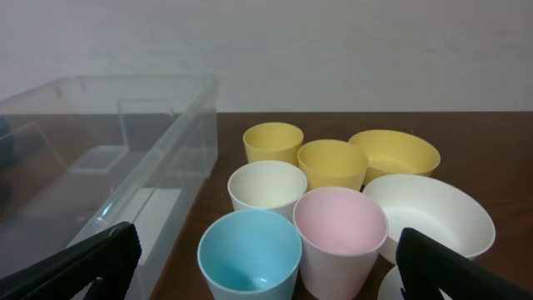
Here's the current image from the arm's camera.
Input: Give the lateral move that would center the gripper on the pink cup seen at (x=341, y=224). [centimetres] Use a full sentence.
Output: To be in line with the pink cup seen at (x=341, y=224), the fingertips should slide 7.4 cm to the right.
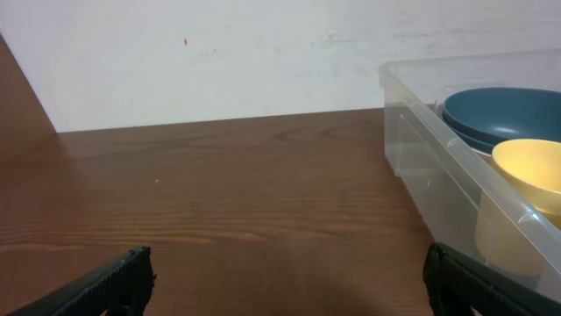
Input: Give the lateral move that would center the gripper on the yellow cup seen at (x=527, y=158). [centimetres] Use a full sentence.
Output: To be in line with the yellow cup seen at (x=527, y=158), the fingertips should slide 19.9 cm to the right.
